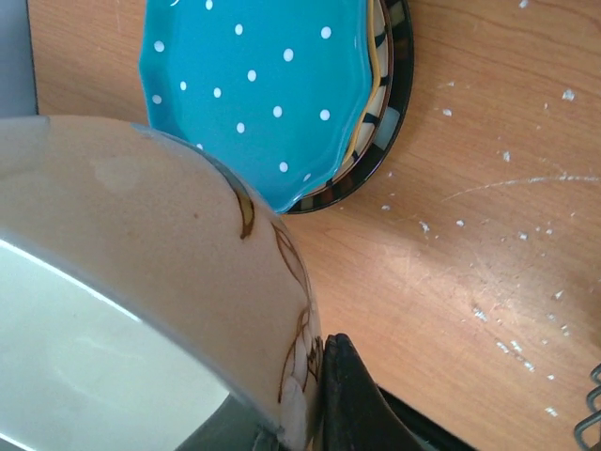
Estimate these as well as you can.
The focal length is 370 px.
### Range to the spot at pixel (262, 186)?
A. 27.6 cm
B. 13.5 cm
A

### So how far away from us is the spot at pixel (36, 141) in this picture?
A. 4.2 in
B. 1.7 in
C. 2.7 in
C

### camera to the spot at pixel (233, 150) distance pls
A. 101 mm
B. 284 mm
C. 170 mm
B

